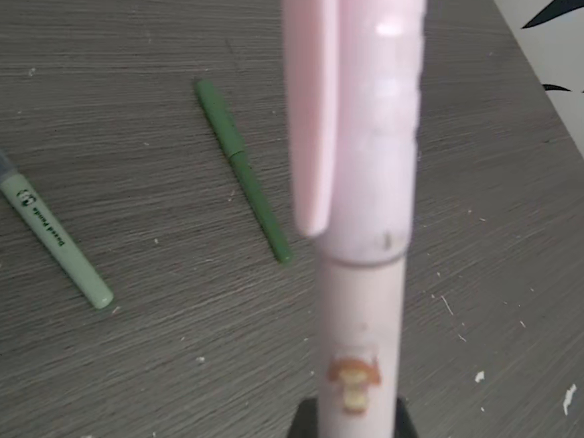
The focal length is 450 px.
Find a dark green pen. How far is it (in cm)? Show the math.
Position in the image: (212, 102)
Edge pixels: (201, 79), (287, 260)
Apparent size = sqrt((287 - 201)^2 + (260 - 79)^2) = 200 px
Real size ≈ 13.8 cm
Distance from the camera = focal length * real size / apparent size = 450 * 13.8 / 200 = 31.1 cm
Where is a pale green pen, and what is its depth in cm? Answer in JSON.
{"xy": [11, 183], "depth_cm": 23.6}
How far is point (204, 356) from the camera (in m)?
0.260
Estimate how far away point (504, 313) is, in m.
0.413
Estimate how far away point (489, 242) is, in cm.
44.5
